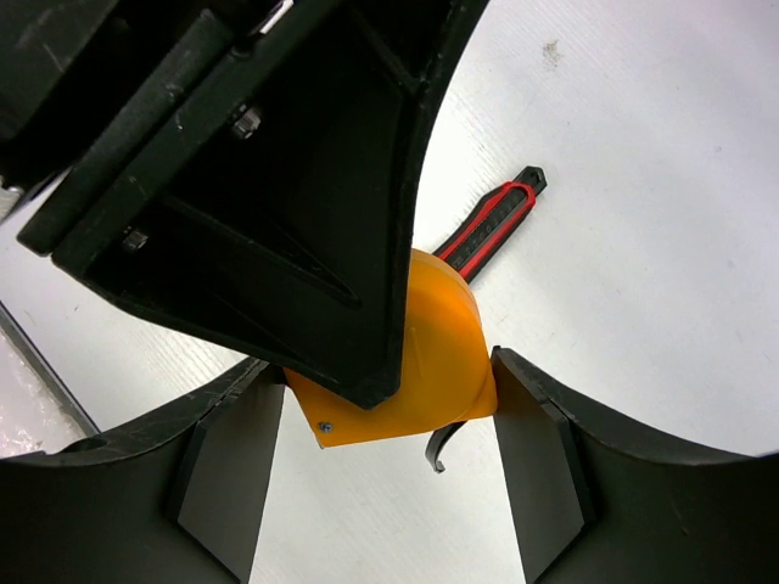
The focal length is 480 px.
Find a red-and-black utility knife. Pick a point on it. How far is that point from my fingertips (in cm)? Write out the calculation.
Where the fingertips would meet: at (385, 357), depth ≈ 14.9 cm
Red-and-black utility knife: at (502, 209), depth ≈ 33.2 cm
Ahead = object depth − fingertip depth = 33.2 − 14.9 = 18.3 cm
Right of the fingertips ≈ 8.1 cm
Down from the fingertips ≈ -7.6 cm
Total distance = √(ahead² + right² + down²) = √(18.3² + 8.1² + (-7.6)²) = 21.4 cm
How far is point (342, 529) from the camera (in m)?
0.34
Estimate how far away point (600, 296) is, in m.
0.34
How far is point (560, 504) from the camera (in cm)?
8.6
